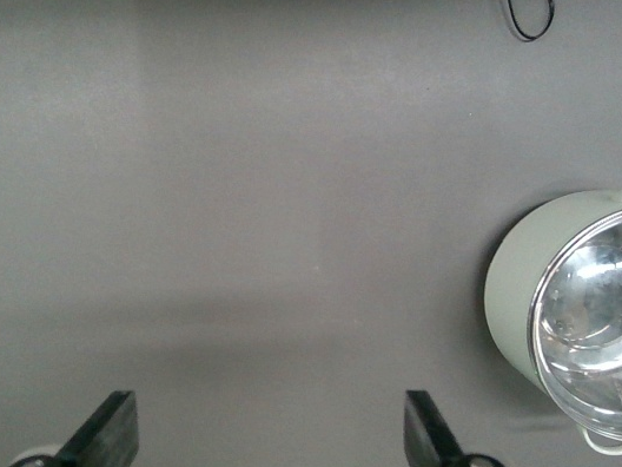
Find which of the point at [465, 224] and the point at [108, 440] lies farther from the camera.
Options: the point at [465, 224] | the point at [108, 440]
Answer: the point at [465, 224]
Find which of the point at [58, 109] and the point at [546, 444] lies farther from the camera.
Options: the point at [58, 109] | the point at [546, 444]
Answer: the point at [546, 444]
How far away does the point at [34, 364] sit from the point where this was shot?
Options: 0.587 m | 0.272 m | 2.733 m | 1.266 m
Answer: 0.587 m
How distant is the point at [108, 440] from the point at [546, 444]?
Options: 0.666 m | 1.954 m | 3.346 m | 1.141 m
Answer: 0.666 m
